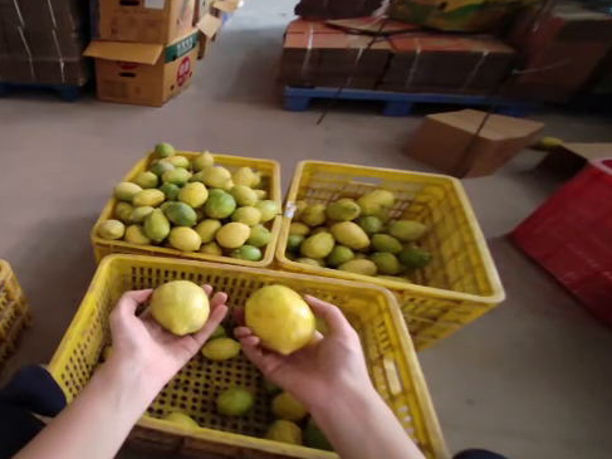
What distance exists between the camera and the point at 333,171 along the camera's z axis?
3.855 feet

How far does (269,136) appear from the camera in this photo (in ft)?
5.650

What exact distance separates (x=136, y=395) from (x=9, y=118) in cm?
197.4

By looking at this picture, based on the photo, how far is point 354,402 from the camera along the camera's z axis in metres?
0.336

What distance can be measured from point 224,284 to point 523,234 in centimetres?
106.0

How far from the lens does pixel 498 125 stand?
183.3 centimetres

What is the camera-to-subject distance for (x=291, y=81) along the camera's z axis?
1947 millimetres

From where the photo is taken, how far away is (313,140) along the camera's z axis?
179.9 cm

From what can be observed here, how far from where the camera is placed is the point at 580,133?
96.89 inches

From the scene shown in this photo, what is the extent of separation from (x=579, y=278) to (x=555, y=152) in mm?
931

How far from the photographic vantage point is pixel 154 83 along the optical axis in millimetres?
1747

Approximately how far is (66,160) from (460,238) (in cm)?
122.6

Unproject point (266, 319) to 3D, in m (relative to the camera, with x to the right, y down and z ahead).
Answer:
(-0.034, 0.105, 0.367)

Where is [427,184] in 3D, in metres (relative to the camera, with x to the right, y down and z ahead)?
(0.265, -0.144, 1.222)

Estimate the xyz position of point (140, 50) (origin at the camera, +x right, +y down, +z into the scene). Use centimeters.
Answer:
(-66.8, -102.3, 161.0)

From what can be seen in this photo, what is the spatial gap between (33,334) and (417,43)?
2089 mm

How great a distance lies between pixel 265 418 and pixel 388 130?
174.5 cm

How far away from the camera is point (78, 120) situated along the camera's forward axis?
1637mm

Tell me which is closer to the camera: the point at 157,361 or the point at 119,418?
the point at 119,418
